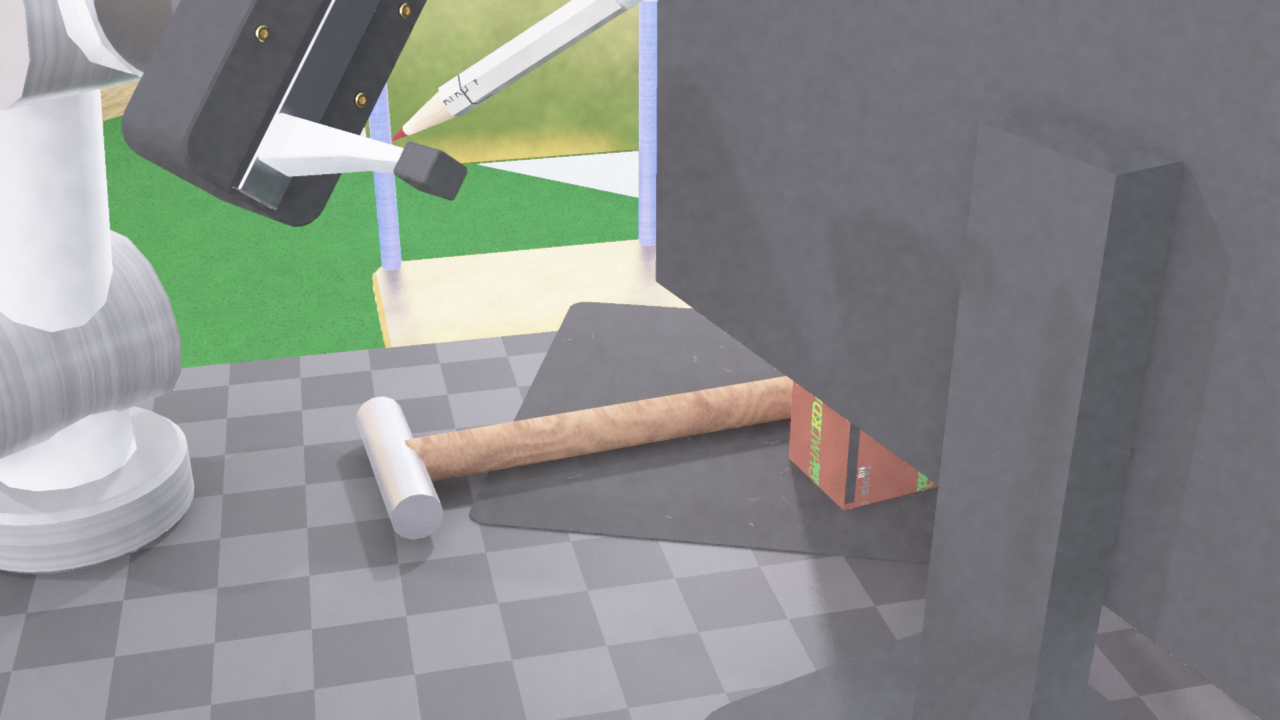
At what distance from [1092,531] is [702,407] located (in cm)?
37.9

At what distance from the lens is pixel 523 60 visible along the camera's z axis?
1.285ft

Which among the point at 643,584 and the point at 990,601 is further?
the point at 643,584

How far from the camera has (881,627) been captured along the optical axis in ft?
2.137

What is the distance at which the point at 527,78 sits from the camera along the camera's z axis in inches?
76.18

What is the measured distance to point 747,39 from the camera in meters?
0.569

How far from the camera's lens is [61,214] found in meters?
0.627

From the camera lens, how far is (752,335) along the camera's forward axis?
61.6 centimetres

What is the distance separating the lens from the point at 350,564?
0.697 metres

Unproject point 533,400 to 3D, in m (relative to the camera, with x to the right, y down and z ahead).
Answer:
(-0.065, 0.025, 0.849)

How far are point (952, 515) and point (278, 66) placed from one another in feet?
0.869

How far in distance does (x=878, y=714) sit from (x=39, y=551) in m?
0.407

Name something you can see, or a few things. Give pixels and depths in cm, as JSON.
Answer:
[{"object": "hammer", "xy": [543, 440], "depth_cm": 76.7}]

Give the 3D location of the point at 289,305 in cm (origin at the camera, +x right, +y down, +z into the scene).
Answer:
(-75.2, -11.7, 299.9)

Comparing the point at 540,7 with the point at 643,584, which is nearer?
the point at 643,584

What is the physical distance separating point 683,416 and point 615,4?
1.421 feet

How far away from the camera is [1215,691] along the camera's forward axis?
24.05 inches

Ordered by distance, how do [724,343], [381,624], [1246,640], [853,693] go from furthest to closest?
[724,343], [381,624], [853,693], [1246,640]
